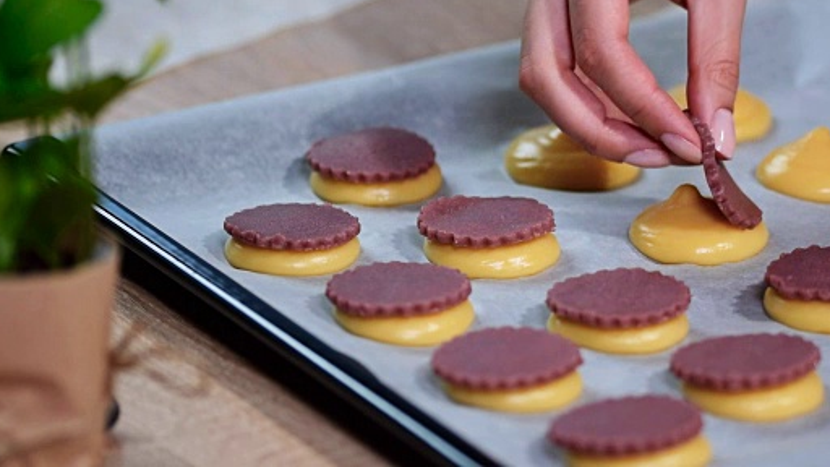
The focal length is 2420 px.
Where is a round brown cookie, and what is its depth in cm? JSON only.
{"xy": [744, 362], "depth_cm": 77.7}
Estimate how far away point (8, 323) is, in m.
0.65
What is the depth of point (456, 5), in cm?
119.0
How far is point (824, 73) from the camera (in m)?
1.06
